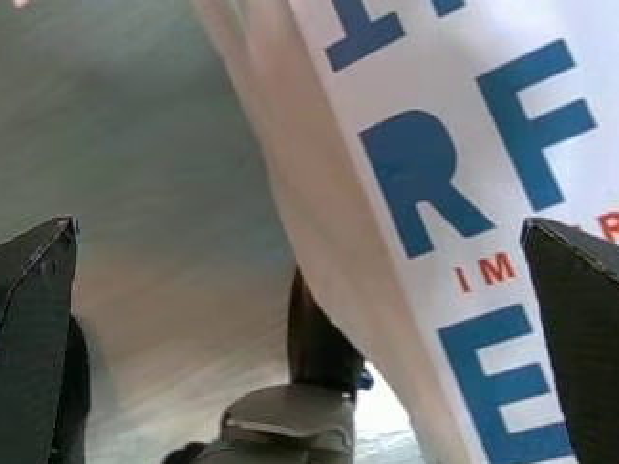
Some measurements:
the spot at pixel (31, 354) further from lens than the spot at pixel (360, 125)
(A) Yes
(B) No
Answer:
(B) No
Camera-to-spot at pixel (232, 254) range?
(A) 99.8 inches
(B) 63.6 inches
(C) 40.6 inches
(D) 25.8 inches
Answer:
(D) 25.8 inches
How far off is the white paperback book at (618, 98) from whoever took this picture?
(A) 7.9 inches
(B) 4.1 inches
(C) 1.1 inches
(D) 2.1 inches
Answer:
(A) 7.9 inches
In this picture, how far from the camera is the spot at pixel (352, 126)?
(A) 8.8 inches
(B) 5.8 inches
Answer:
(A) 8.8 inches
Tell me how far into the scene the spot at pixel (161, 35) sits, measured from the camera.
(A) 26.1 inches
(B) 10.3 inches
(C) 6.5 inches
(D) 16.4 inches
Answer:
(A) 26.1 inches
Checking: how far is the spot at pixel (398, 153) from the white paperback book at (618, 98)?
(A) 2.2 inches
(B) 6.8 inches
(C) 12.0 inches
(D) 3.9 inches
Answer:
(A) 2.2 inches
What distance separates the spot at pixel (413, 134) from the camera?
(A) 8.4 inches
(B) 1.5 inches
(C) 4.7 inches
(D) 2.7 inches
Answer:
(A) 8.4 inches
